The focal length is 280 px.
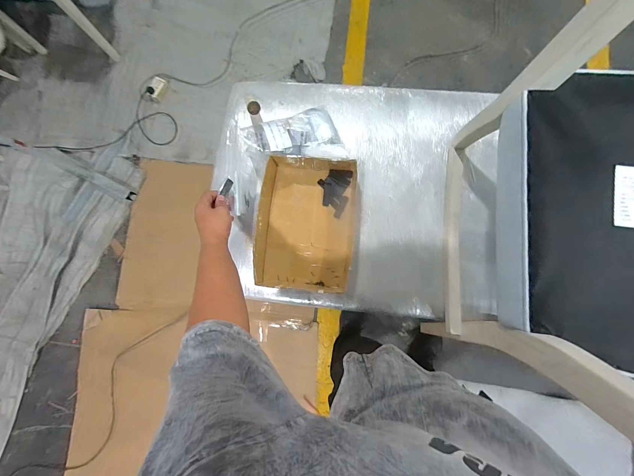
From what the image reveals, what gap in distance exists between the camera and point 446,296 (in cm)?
66.6

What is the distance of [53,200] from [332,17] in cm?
184.9

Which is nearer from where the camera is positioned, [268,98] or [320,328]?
[268,98]

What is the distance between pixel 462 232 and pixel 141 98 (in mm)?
1760

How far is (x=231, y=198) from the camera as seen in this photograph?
2.101 feet

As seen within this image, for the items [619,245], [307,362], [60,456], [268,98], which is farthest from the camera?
[60,456]

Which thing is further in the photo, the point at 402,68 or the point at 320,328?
the point at 402,68

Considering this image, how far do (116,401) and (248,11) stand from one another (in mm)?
2269

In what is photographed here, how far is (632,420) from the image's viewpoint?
265 millimetres

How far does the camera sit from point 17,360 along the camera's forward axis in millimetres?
1472

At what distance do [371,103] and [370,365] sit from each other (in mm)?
654

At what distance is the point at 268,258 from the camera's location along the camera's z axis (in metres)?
0.695

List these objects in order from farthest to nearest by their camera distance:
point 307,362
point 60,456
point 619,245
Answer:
point 60,456, point 307,362, point 619,245

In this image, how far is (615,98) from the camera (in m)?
0.460

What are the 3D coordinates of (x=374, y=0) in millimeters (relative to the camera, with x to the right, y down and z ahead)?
(337, -1393, 1639)

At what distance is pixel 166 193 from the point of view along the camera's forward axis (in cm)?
152.7

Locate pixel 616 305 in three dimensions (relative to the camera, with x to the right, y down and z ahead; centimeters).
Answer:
(45.6, 10.2, 42.6)

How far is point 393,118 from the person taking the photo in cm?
74.1

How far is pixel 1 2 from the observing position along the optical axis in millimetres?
1493

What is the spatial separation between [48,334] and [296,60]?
2005 millimetres

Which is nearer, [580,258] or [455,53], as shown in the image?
[580,258]

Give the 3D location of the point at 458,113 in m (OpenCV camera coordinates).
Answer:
(0.374, -0.328, 0.738)

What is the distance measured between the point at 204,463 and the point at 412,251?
1.973 feet
